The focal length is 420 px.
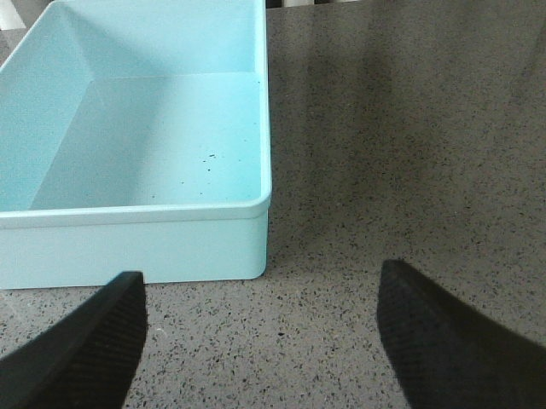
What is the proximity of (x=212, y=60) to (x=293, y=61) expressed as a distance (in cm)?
10.4

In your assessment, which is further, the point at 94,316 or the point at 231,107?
the point at 231,107

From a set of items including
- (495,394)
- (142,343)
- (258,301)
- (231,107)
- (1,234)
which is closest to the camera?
(495,394)

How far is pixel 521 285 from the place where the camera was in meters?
0.32

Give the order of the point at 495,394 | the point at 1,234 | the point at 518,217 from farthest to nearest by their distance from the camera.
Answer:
the point at 518,217 → the point at 1,234 → the point at 495,394

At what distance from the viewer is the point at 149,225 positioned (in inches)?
10.21

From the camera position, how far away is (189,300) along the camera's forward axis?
319 mm

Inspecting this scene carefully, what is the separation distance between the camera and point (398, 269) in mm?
103

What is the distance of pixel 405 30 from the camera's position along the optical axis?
22.77 inches

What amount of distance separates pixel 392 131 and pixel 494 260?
0.17 meters

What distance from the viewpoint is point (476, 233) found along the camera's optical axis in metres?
0.35

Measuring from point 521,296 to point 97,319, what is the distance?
31.7cm

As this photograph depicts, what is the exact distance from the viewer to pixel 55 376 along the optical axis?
2.68 inches

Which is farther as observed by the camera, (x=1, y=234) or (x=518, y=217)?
(x=518, y=217)

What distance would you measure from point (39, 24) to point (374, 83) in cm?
36.4

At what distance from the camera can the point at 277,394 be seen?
27.1 cm

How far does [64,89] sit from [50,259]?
0.24 meters

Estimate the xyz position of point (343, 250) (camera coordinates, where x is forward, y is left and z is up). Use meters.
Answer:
(0.343, -0.057, -0.054)

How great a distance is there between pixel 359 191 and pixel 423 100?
161mm

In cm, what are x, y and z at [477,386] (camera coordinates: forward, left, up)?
(7.0, -3.4, -3.3)

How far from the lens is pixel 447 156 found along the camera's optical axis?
1.350 ft

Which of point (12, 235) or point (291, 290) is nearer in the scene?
point (12, 235)

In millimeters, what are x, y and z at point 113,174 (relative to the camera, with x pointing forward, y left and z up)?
(414, 158, 11)
